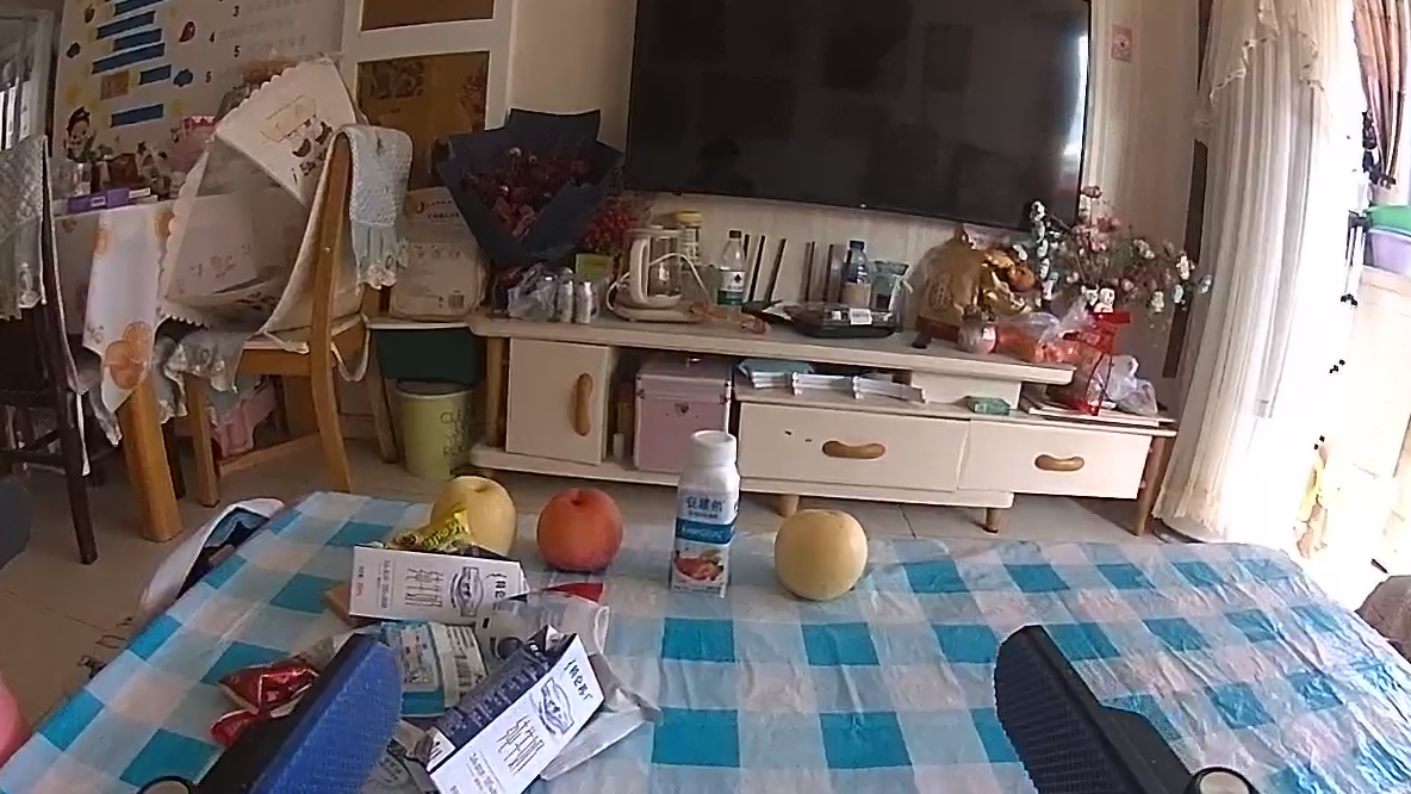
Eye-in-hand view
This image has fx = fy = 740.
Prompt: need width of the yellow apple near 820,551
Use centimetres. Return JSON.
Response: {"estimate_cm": 7.9}

